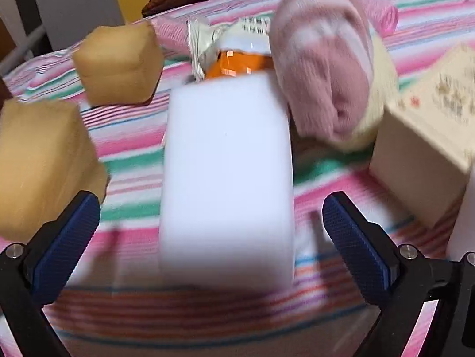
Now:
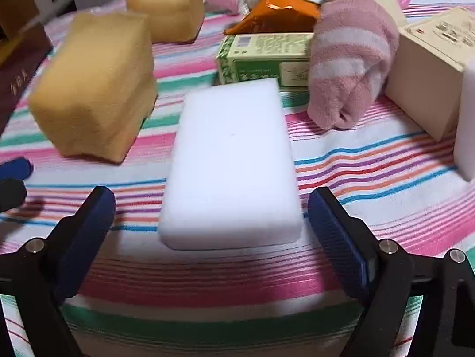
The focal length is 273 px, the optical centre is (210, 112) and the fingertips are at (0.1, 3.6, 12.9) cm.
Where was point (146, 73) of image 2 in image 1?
[88, 166]
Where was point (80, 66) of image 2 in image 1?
[11, 174]
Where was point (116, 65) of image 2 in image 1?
[47, 171]
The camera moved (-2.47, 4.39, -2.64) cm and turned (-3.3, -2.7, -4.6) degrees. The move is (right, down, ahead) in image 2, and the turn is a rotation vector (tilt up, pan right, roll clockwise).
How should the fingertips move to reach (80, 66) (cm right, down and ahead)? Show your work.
Same point in image 1: (11, 174)
Lens distortion: too large to triangulate
Estimated depth ≈ 14.4 cm
Right of the camera ≈ -7.5 cm
Down from the camera ≈ -2.6 cm
Offset = (right, down, depth) - fingertips = (-7.5, -2.6, 14.4) - (0.1, 3.6, 12.9) = (-7.6, -6.2, 1.5) cm
Between the fingers? no
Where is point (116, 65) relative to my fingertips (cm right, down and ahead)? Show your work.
Same point in image 1: (47, 171)
Lens distortion: too large to triangulate
Estimated depth ≈ 14.6 cm
Right of the camera ≈ -5.3 cm
Down from the camera ≈ -2.6 cm
Offset = (right, down, depth) - fingertips = (-5.3, -2.6, 14.6) - (0.1, 3.6, 12.9) = (-5.4, -6.2, 1.7) cm
Between the fingers? no
